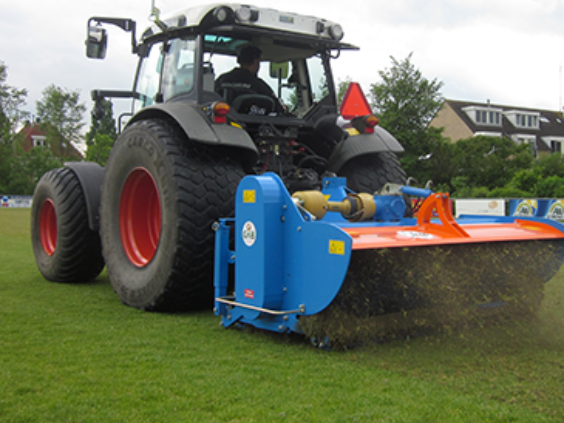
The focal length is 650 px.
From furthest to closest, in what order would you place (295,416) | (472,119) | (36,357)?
(472,119)
(36,357)
(295,416)

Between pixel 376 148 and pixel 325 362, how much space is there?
2.48 metres

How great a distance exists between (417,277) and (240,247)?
119 centimetres

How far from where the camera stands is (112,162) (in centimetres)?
577

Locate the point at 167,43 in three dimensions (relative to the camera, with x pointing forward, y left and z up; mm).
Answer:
(5954, 1044, 1540)

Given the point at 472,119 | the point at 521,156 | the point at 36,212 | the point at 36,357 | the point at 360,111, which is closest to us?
the point at 36,357

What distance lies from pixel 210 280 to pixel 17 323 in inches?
55.3

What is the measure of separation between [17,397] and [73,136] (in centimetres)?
6558

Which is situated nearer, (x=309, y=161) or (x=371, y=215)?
(x=371, y=215)

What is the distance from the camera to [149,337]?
170 inches

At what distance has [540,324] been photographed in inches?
175

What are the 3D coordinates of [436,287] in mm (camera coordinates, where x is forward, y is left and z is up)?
(4127, -997, -492)

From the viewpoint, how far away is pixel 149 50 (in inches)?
253

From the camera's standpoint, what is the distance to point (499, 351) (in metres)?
3.80

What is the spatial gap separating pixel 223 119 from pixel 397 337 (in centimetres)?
208

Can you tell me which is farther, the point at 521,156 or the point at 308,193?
the point at 521,156

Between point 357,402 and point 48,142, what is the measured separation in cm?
6627

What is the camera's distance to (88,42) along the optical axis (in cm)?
624

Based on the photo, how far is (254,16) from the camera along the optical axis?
17.2 feet

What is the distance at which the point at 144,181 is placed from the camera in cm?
568

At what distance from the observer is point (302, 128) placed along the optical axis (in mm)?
5872

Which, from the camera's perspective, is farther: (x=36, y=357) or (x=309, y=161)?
(x=309, y=161)

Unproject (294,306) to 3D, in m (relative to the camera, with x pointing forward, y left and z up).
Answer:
(4.06, -0.08, -0.59)
